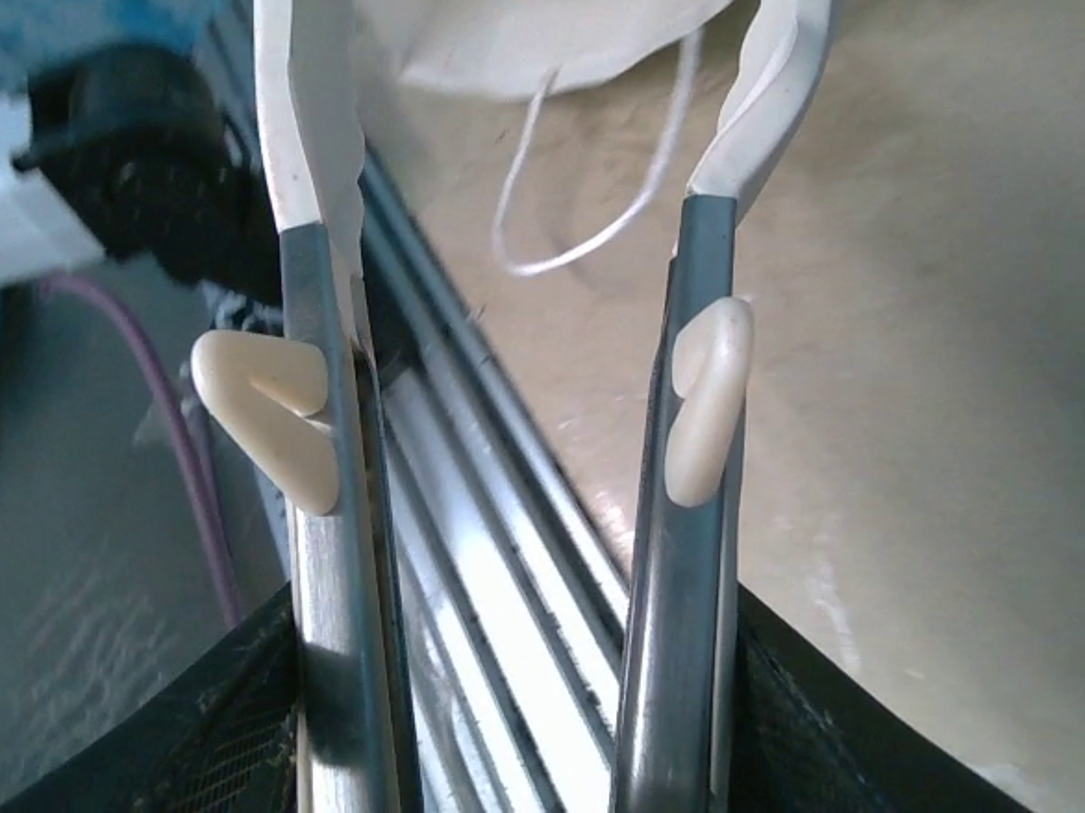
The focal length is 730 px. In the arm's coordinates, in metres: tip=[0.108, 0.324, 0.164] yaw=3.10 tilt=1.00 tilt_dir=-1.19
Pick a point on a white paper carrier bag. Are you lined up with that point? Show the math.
White paper carrier bag: pixel (461, 17)
Going straight down, the gripper lands at: (509, 611)
Offset right in the image ≈ -0.110 m
Offset up in the image ≈ 0.295 m
Image right, in the arm's axes = (cos(yaw), sin(yaw)) = (cos(3.10), sin(3.10)) = (-0.999, 0.042)
Image up, in the arm's axes = (-sin(yaw), cos(yaw)) = (-0.042, -0.999)
Move = offset right × image right + offset up × image up = -0.110 × (-0.999, 0.042) + 0.295 × (-0.042, -0.999) = (0.098, -0.299) m
Target = tip + move = (0.108, 0.324) + (0.098, -0.299) = (0.206, 0.025) m
Length of the move = √(0.098² + (-0.299)²) = 0.315 m
Lined up (within 0.02 m)? 0.315 ≥ 0.02, so no
